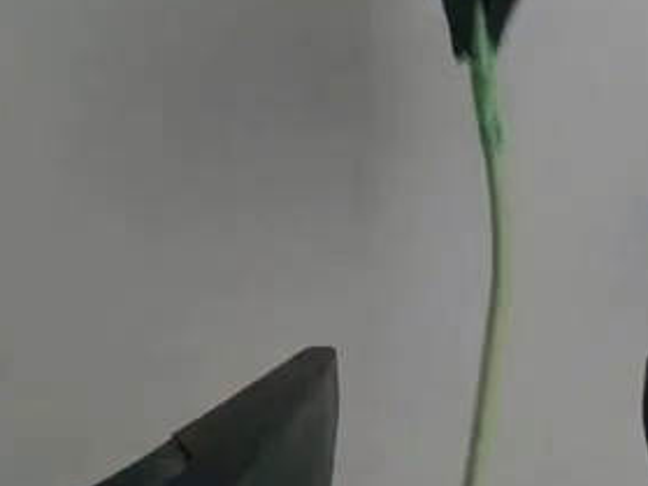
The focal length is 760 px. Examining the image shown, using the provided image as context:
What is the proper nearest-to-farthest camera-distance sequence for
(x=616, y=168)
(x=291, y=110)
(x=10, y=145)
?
(x=10, y=145) → (x=291, y=110) → (x=616, y=168)

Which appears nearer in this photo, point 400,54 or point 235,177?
point 235,177

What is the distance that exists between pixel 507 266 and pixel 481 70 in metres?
0.105

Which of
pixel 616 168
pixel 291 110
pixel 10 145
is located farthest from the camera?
pixel 616 168

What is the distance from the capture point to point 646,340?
31.7 centimetres

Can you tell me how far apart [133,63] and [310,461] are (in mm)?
240

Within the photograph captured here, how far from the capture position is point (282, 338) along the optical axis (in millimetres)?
282

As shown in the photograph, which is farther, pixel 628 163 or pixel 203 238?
pixel 628 163

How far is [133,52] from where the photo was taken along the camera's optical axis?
29.8 centimetres

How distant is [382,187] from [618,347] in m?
0.125

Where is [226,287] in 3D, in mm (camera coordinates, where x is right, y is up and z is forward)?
(-34, -16, 283)

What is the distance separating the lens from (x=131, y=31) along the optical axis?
0.300m

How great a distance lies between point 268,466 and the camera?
72 mm

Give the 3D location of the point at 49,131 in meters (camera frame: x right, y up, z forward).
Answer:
(-0.096, 0.040, 0.284)

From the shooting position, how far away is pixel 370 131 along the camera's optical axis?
0.313 m

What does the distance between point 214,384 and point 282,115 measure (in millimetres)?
109

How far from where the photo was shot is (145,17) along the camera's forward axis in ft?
0.994

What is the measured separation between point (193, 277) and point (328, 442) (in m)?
0.188

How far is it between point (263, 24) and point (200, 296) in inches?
4.56

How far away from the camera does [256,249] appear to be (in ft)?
0.947

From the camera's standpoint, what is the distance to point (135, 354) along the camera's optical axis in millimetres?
270

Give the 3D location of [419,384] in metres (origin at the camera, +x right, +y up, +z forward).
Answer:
(0.038, -0.055, 0.289)

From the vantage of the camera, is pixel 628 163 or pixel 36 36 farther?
pixel 628 163
